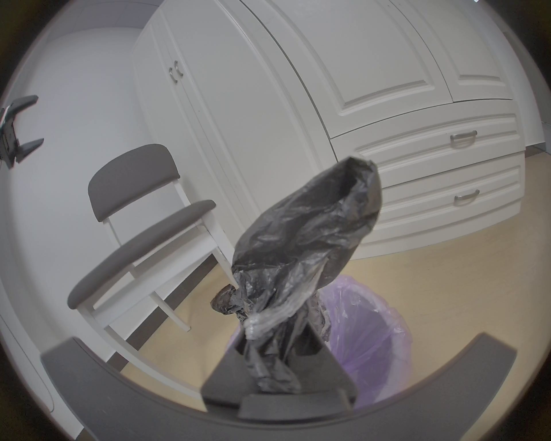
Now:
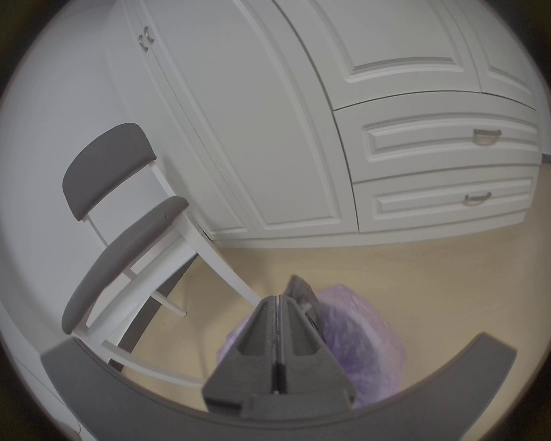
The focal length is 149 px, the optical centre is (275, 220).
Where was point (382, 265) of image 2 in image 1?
[386, 273]
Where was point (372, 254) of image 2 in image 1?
[376, 265]
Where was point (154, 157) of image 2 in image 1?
[178, 176]
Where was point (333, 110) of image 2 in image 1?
[330, 138]
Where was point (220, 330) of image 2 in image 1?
[226, 343]
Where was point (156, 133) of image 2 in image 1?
[180, 156]
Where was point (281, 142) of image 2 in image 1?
[289, 166]
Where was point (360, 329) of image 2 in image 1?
[364, 301]
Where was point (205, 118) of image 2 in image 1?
[226, 145]
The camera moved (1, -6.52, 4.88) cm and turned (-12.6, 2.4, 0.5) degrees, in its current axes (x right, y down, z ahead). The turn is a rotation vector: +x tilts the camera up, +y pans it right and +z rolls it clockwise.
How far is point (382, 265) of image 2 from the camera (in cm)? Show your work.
In image 1: (386, 273)
Lens distortion: too large to triangulate
Depth by eye ≈ 40.5 cm
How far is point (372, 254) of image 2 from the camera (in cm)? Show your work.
In image 1: (376, 265)
Lens distortion: too large to triangulate
Depth by eye ≈ 45.0 cm
